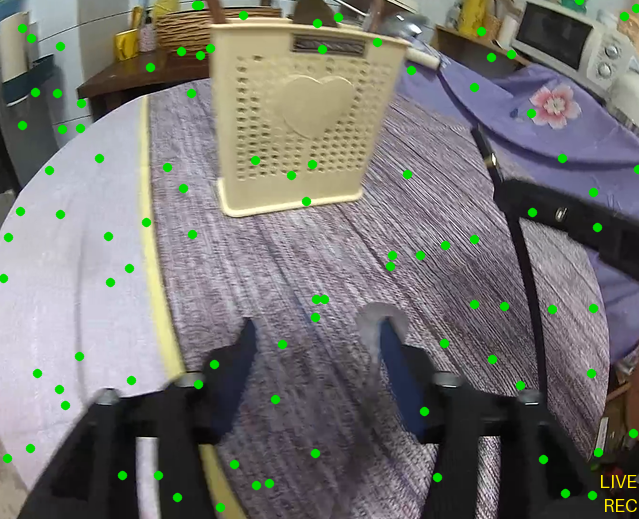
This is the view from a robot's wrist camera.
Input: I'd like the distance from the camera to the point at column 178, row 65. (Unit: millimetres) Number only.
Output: 564
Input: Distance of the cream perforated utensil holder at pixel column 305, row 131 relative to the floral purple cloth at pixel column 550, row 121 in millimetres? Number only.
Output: 764
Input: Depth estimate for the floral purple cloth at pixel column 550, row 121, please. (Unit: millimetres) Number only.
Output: 534
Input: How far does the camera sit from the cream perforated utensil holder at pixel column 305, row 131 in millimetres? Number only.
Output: 198
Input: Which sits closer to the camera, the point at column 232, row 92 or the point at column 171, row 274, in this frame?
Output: point at column 232, row 92
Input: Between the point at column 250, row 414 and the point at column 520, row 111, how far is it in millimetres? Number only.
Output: 910
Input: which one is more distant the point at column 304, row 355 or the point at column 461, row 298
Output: point at column 461, row 298
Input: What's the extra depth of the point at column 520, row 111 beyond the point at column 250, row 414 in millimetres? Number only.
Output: 461
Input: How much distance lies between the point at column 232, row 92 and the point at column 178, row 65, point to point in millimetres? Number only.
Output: 638
